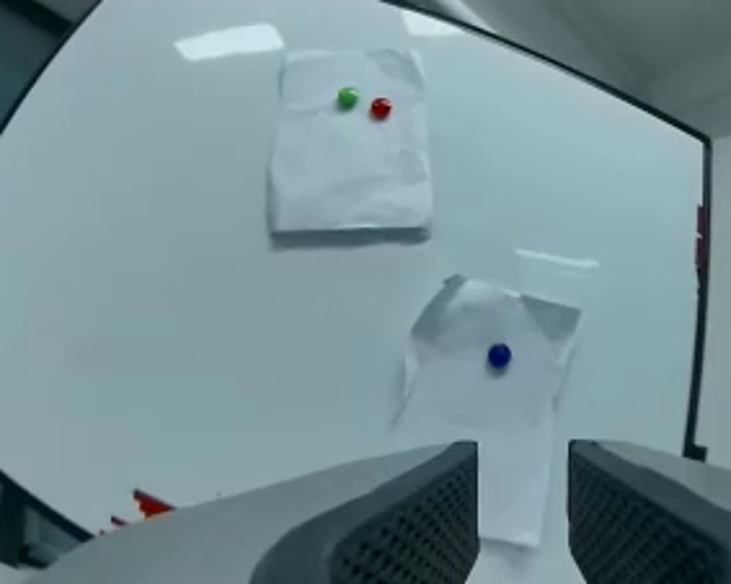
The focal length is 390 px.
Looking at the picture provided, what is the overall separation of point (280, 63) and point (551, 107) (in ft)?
1.423

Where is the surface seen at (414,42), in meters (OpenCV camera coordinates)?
(0.053, -0.402, 0.569)

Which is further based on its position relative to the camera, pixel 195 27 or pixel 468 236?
pixel 195 27

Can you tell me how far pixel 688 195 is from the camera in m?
0.491

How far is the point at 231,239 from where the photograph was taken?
513mm

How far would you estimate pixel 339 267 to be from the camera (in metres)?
0.498

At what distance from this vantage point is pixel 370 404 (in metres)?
0.460

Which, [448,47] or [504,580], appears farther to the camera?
[448,47]

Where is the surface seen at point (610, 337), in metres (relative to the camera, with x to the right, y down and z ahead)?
(0.323, 0.070, 0.455)

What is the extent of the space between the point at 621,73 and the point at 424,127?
87.97 inches

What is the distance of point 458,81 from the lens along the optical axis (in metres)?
0.550

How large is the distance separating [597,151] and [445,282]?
1.113ft

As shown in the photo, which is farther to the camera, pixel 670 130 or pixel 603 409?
pixel 670 130

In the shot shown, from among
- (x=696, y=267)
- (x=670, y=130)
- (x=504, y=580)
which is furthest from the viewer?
(x=670, y=130)

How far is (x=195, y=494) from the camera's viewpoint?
44.7cm

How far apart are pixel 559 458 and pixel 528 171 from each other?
1.315 feet

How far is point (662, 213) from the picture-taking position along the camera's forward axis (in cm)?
48.7

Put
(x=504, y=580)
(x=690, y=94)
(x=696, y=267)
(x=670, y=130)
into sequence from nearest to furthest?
(x=504, y=580), (x=696, y=267), (x=670, y=130), (x=690, y=94)

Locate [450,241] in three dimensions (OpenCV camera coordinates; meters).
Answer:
(0.107, -0.065, 0.497)

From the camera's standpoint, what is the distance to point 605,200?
49.6 centimetres

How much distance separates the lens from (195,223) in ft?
1.703

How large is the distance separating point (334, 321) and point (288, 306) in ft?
0.191

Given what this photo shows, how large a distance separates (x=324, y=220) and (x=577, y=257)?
34.3 cm
